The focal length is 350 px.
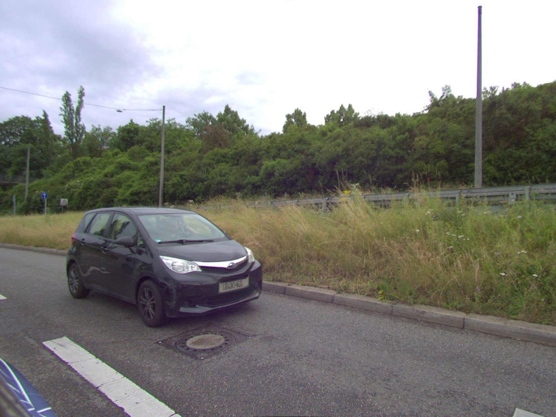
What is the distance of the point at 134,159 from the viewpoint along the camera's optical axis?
54347mm

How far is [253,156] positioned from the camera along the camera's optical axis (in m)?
35.5

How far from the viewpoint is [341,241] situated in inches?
283

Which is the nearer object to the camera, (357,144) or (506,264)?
(506,264)

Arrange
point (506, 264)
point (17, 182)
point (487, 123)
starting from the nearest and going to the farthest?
point (506, 264)
point (487, 123)
point (17, 182)

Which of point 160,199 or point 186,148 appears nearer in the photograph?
point 160,199

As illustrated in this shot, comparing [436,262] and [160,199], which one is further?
[160,199]

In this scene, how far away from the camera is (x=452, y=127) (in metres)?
21.0

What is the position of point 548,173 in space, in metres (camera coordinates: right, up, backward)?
(14.55, 1.84, -18.06)

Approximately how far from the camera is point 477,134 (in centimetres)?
1908

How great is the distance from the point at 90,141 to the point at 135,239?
284 ft

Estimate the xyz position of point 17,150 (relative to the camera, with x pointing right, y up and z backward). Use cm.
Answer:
(-5332, 1164, -7323)

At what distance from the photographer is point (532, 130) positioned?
19069mm

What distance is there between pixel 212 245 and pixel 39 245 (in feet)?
42.9

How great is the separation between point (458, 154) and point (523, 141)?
11.3ft

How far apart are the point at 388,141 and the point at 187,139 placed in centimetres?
3945

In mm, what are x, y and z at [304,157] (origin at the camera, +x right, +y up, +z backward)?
(2284, 4196, -29134)

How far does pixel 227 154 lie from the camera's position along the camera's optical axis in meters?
38.2

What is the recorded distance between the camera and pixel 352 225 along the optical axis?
744cm

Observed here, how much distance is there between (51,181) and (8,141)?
96.6 ft

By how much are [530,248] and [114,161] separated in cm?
6358

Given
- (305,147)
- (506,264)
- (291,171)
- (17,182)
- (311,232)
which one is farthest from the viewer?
(17,182)

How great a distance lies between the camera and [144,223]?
7535 mm
